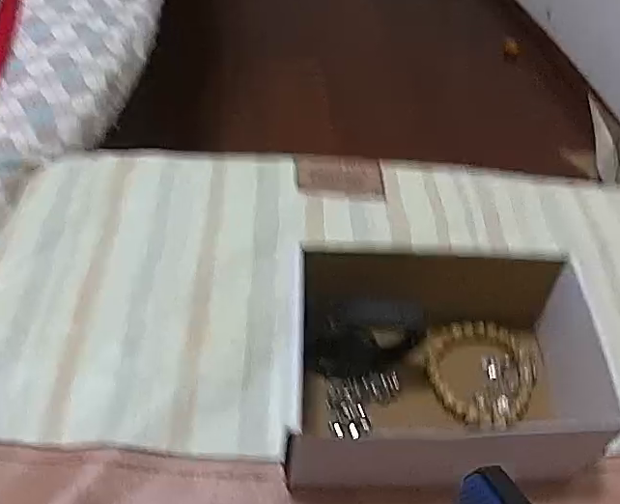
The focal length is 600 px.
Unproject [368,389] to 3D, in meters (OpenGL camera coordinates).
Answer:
(0.037, -0.084, -0.357)

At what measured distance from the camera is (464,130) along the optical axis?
55.25 inches

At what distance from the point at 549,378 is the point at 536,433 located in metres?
0.114

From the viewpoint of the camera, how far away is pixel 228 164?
50.7 cm

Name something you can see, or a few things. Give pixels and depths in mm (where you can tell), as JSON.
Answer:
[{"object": "tan wooden bead bracelet", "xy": [480, 361]}, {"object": "black band", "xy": [365, 322]}, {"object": "shallow white cardboard box", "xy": [448, 462], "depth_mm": 287}, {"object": "pale striped mat", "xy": [129, 317], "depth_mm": 386}]

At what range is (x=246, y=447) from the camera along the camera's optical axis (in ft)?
1.071

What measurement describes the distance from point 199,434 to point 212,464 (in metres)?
0.022

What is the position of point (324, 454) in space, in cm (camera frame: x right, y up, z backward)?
(0.9, -9.7, -27.5)

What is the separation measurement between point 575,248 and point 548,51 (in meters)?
1.491

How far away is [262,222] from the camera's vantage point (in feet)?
1.503

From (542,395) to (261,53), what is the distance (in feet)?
4.745

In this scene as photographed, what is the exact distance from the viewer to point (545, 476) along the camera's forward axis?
1.024 feet

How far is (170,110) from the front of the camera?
1.392 m

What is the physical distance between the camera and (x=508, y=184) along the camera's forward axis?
513 millimetres

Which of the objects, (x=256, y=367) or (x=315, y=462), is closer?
(x=315, y=462)

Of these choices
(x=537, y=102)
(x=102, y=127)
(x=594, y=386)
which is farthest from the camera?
(x=537, y=102)

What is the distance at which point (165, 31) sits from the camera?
5.640 feet

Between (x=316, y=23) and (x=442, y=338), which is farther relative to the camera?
(x=316, y=23)
